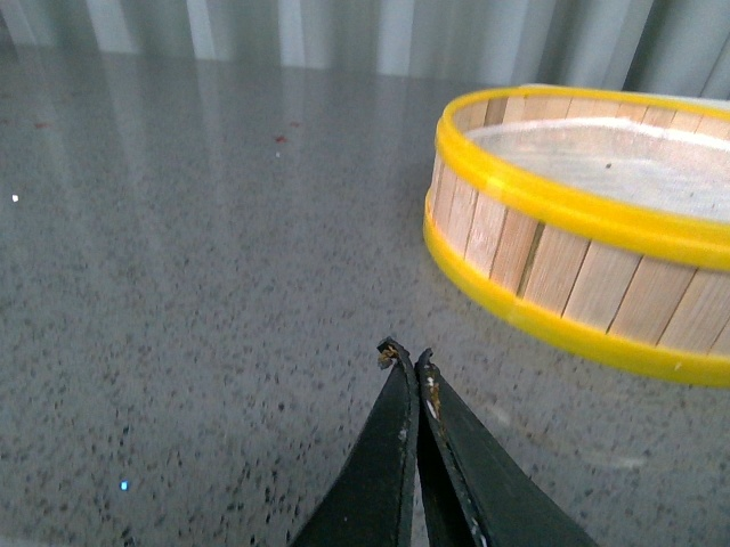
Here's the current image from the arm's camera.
Q1. Which of point <130, 178> and point <461, 432> is at the front, depth-wise?
A1. Point <461, 432>.

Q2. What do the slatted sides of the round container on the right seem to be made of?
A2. They seem to be made of light-coloured wood or bamboo.

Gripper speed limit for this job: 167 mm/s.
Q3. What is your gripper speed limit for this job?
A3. 167 mm/s

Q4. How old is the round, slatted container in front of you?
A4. I can't tell its age from this photo.

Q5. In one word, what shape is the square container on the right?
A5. Round

